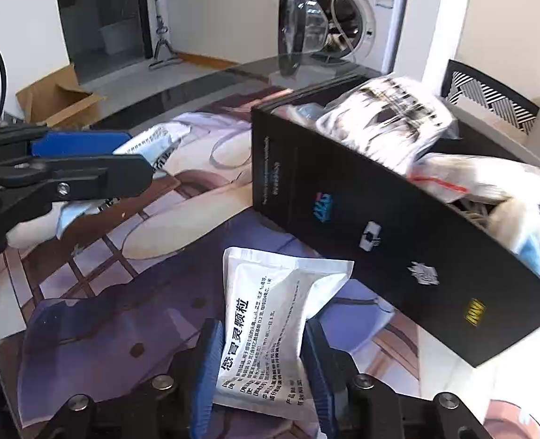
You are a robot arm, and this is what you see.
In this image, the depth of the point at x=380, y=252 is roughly 13 cm.
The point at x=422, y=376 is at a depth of 12 cm.
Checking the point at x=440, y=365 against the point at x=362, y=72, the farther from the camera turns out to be the point at x=362, y=72.
